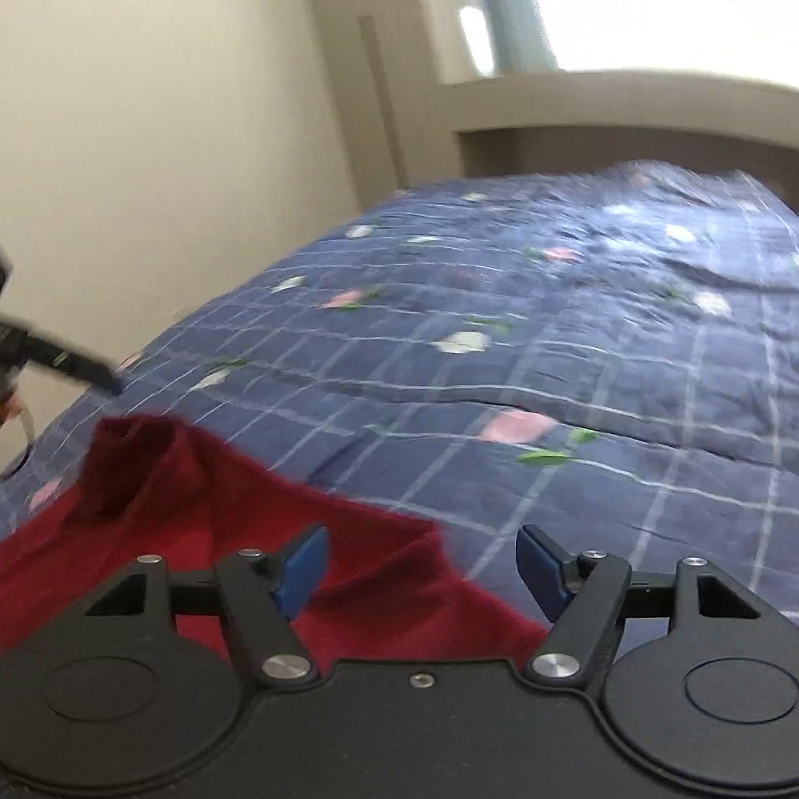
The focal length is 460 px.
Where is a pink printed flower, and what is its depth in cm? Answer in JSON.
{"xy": [514, 425], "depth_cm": 31.7}
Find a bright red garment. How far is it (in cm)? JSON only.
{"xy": [158, 487], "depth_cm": 28.0}
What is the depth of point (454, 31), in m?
1.35
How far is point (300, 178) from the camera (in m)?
1.65
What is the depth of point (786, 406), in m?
0.27
